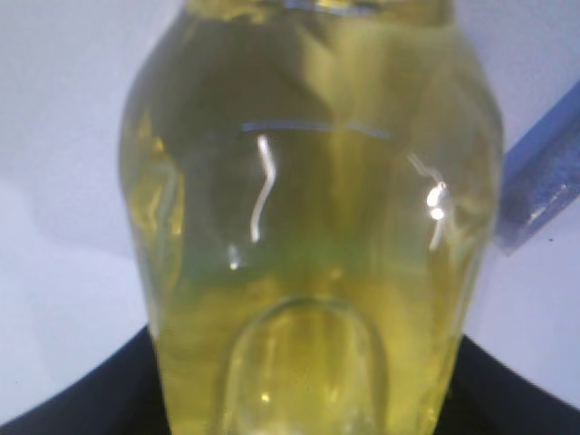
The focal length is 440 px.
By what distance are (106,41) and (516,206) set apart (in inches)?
4.48

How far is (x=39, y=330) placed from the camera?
0.15 meters

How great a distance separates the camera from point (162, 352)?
0.284 ft

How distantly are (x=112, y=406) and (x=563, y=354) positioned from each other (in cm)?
14.8

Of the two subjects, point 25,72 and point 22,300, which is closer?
point 25,72

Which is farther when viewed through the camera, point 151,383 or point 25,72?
point 25,72

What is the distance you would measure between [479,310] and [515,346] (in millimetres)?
21

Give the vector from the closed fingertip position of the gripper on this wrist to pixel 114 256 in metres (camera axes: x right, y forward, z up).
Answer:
(-0.056, 0.016, 0.015)

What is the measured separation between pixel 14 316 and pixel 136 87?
90 millimetres

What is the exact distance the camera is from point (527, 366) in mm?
155

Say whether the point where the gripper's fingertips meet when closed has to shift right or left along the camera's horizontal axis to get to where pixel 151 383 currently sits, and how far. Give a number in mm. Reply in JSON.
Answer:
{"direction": "left", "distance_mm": 26}

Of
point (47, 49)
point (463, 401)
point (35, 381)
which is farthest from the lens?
point (35, 381)

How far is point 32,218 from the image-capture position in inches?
5.15

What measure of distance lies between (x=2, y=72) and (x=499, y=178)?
13.3cm

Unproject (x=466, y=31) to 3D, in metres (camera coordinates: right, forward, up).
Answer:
(0.042, 0.108, 0.041)

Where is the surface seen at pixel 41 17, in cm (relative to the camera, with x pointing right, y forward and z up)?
(-5.9, 10.6, 4.4)

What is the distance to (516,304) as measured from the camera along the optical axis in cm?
14.3

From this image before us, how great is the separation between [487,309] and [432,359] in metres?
0.07

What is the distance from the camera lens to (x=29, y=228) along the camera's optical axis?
0.13 m

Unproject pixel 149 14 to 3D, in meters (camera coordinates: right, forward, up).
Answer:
(-0.033, 0.106, 0.044)

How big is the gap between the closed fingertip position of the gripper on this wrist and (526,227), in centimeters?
6.8

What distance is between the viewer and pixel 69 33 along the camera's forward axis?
10.8 centimetres

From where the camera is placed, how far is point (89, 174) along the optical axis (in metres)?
0.12

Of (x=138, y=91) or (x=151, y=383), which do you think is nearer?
(x=151, y=383)

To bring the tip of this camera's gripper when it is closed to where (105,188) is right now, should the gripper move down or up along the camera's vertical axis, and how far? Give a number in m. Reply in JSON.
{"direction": "up", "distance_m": 0.036}

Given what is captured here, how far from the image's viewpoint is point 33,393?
0.16 meters

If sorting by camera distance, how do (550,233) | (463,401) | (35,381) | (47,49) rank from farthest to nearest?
(35,381), (550,233), (47,49), (463,401)
